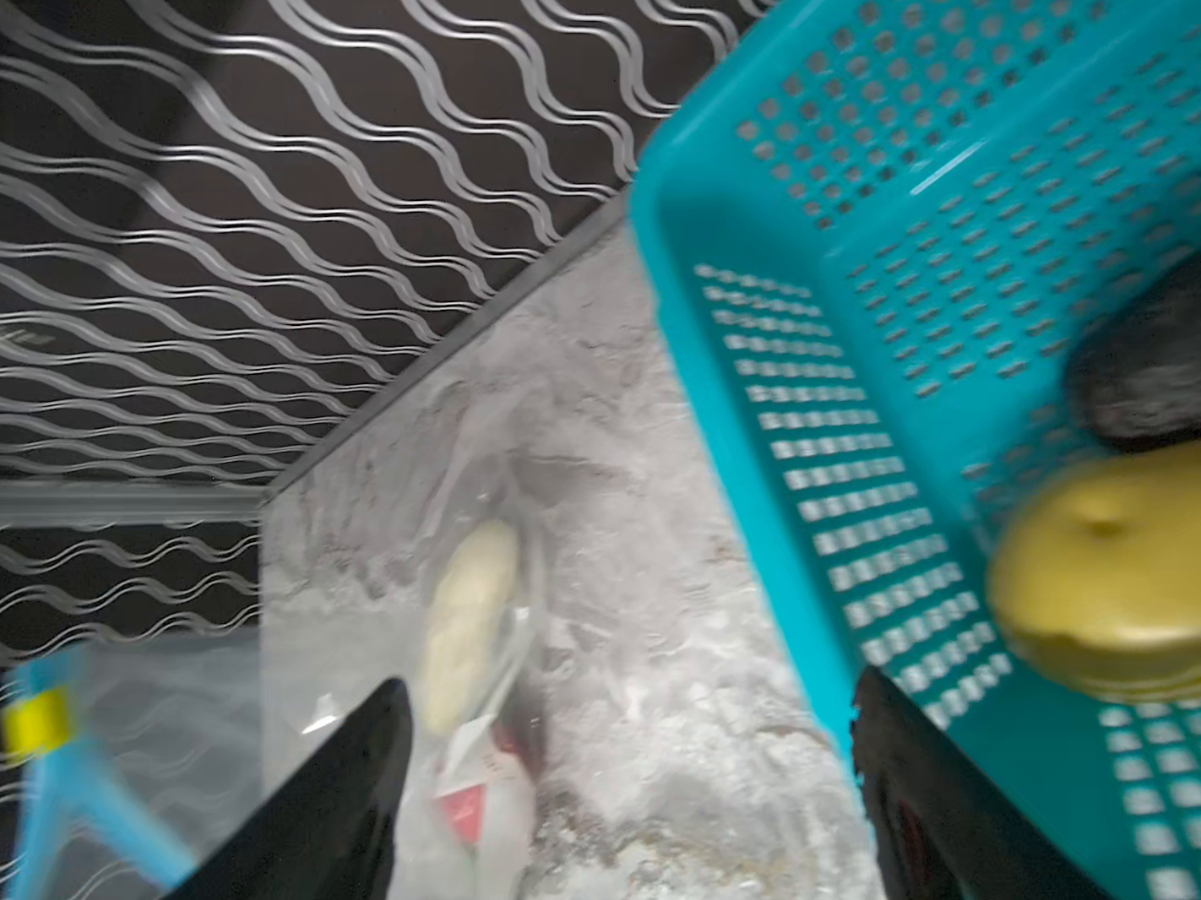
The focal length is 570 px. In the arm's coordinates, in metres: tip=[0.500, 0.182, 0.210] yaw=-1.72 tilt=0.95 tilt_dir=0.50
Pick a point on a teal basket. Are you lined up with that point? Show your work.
Teal basket: at (1043, 83)
Going straight down, the gripper lands at: (826, 637)
Gap right in the picture: about 0.071 m
Gap up in the picture: about 0.192 m
Picture right, in the arm's axes = (cos(yaw), sin(yaw)) = (cos(-1.72), sin(-1.72)) = (-0.149, -0.989)
Picture up, in the arm's axes = (-sin(yaw), cos(yaw)) = (0.989, -0.149)
Move = gap right * picture right + gap up * picture up = 0.071 * (-0.149, -0.989) + 0.192 * (0.989, -0.149) = (0.179, -0.099) m
Target = tip + move = (0.500, 0.182) + (0.179, -0.099) = (0.679, 0.083) m
Distance to move = sqrt(0.179^2 + (-0.099)^2) = 0.205 m
Lined up (within 0.02 m)? 0.205 >= 0.02, so no
